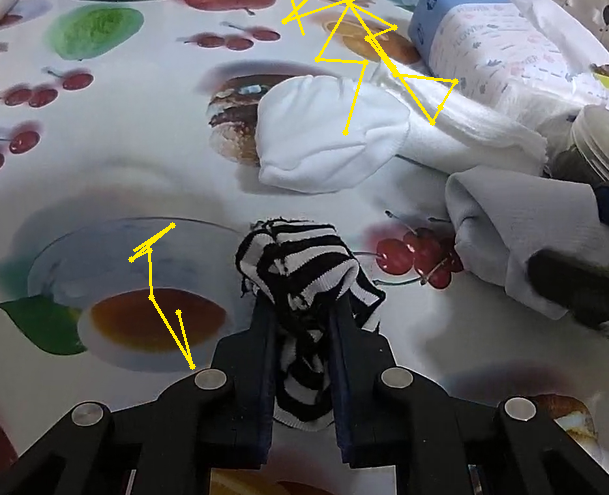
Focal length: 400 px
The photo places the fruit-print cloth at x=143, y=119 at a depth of 20 centimeters.
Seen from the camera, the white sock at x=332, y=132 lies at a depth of 14 centimeters.
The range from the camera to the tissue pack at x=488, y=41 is 19 centimeters.
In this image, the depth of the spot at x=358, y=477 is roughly 12 centimeters.
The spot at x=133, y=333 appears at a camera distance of 14 centimeters.
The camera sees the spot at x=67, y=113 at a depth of 19 centimeters.
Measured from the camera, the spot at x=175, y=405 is 7 centimeters away.
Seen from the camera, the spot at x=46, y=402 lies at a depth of 12 centimeters.
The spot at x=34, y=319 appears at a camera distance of 13 centimeters.
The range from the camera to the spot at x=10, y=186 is 16 centimeters.
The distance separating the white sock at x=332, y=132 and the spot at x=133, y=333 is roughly 11 centimeters.
